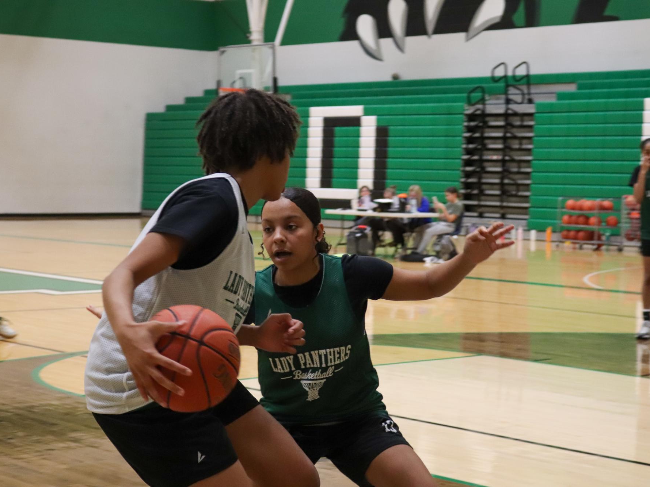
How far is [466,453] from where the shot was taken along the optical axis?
4.26 metres

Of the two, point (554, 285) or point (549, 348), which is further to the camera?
point (554, 285)

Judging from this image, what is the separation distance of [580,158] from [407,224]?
5109 mm

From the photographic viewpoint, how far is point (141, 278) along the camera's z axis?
2.01 m

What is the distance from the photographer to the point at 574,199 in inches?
705

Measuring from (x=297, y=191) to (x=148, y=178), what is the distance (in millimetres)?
22845

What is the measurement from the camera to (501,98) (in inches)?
779

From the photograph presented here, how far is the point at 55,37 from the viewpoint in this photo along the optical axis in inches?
920

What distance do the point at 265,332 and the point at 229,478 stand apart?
0.57m

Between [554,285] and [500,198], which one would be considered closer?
[554,285]

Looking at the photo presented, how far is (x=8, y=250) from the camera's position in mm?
14597

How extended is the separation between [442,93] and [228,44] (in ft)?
26.0

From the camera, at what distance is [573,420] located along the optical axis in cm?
494

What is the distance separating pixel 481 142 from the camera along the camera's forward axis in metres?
19.8

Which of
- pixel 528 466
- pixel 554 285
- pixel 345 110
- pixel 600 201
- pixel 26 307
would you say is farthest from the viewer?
pixel 345 110

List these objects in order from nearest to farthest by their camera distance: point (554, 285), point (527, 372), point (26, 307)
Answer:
point (527, 372) < point (26, 307) < point (554, 285)

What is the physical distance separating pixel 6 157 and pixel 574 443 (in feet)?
67.7

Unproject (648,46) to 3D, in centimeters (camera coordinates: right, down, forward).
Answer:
(653, -398, 1825)

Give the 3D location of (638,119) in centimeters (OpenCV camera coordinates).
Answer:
(591, -234, 1705)

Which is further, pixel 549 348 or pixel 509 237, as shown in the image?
pixel 509 237

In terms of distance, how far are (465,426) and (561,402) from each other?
0.89m

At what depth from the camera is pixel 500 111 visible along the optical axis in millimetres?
19494

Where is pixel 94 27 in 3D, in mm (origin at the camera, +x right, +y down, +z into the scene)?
(-6126, -5733, 24001)
